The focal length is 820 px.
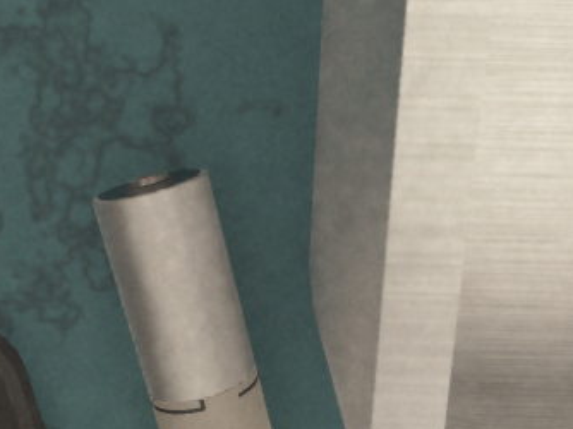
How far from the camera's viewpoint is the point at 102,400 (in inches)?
5.61

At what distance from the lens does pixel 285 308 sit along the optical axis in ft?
0.462

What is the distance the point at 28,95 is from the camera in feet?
0.432

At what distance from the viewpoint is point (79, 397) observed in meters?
0.142

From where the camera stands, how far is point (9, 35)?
13.0cm

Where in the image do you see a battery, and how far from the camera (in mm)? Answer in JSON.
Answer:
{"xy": [198, 364], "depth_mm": 123}

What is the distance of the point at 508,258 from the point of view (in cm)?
13.8

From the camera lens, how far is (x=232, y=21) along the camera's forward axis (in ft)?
0.431
